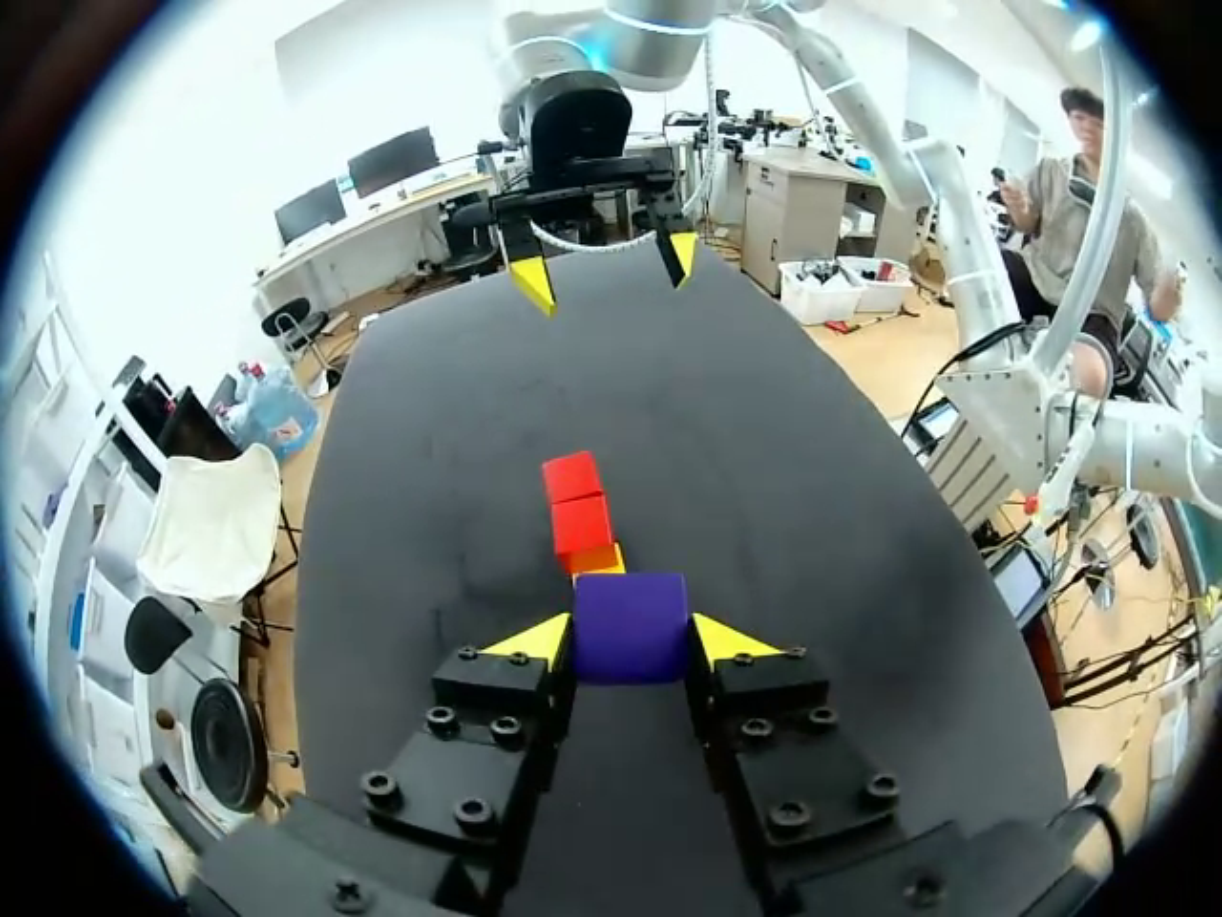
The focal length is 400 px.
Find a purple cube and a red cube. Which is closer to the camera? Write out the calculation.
Purple cube: at (631, 616), depth ≈ 10.2 cm
Red cube: at (569, 476), depth ≈ 23.1 cm
Depths: 10.2 < 23.1
Closer to the camera: purple cube
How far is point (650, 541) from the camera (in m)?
0.33
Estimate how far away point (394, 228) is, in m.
2.28
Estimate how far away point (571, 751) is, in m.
0.23
